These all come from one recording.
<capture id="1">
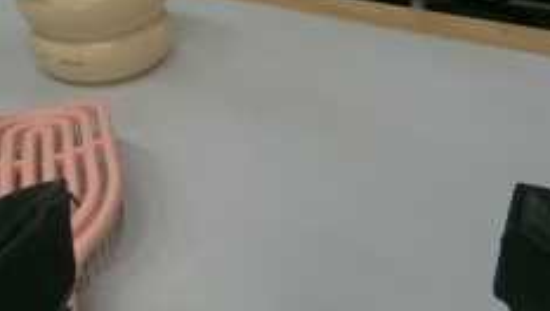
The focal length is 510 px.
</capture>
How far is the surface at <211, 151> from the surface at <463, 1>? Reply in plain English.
The actual distance between the surface at <211, 151> and the surface at <463, 1> is close to 1.957 m.
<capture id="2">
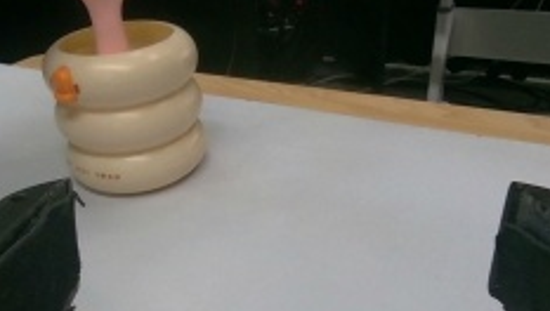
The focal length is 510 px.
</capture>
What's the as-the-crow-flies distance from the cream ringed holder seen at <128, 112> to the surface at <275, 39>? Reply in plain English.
The distance from the cream ringed holder seen at <128, 112> to the surface at <275, 39> is 1.668 m.
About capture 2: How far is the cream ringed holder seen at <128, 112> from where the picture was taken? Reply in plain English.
The distance between the lens and the cream ringed holder seen at <128, 112> is 0.317 m.
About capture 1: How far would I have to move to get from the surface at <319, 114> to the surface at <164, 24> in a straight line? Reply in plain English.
Between the surface at <319, 114> and the surface at <164, 24>, the distance is 0.129 m.
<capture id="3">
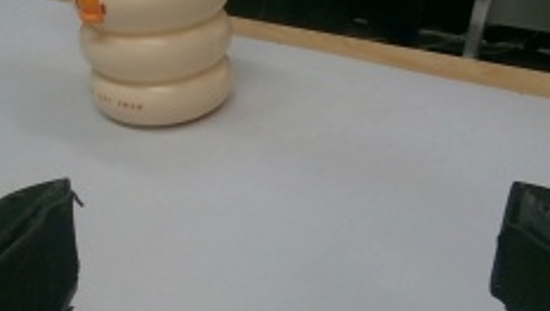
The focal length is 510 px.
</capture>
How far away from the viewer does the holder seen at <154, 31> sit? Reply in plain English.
The range from the camera to the holder seen at <154, 31> is 0.303 m.
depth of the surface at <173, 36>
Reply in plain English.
Measured from the camera, the surface at <173, 36> is 0.310 m away.
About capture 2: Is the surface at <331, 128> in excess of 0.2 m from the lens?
yes
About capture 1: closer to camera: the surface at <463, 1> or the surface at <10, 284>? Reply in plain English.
Out of the surface at <463, 1> and the surface at <10, 284>, closest to the camera is the surface at <10, 284>.
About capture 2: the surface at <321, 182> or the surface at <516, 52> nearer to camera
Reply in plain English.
Between the surface at <321, 182> and the surface at <516, 52>, the one that comes first in depth is the surface at <321, 182>.
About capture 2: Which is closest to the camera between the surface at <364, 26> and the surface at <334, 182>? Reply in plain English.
The surface at <364, 26> and the surface at <334, 182> differ in depth, and the closer of them is the surface at <334, 182>.
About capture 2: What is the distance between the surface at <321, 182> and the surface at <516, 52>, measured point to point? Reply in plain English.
The real-world distance between the surface at <321, 182> and the surface at <516, 52> is approximately 1.468 m.
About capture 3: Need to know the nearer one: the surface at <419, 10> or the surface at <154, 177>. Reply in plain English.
Comparing the surface at <419, 10> and the surface at <154, 177>, the smaller distance from the camera belongs to the surface at <154, 177>.
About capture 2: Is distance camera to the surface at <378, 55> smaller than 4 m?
yes
